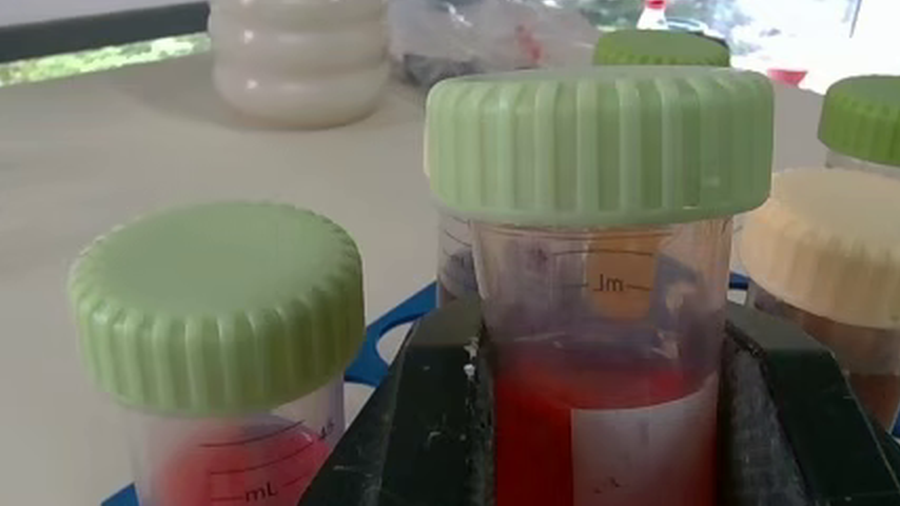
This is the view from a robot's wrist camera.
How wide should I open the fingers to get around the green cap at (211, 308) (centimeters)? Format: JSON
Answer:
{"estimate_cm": 3.1}
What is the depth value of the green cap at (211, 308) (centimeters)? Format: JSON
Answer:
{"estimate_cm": 8.8}
